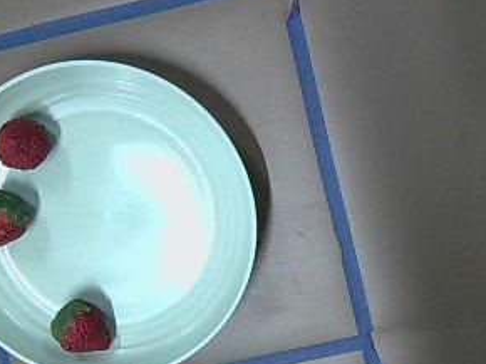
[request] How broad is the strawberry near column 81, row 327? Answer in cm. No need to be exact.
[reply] 3 centimeters
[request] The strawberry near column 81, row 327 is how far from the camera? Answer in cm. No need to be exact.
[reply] 47 centimeters
